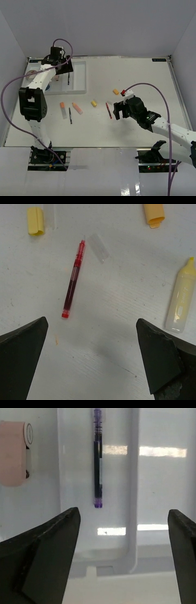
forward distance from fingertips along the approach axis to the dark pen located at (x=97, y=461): 9.5 cm
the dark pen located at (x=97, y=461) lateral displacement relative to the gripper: left 3.3 cm
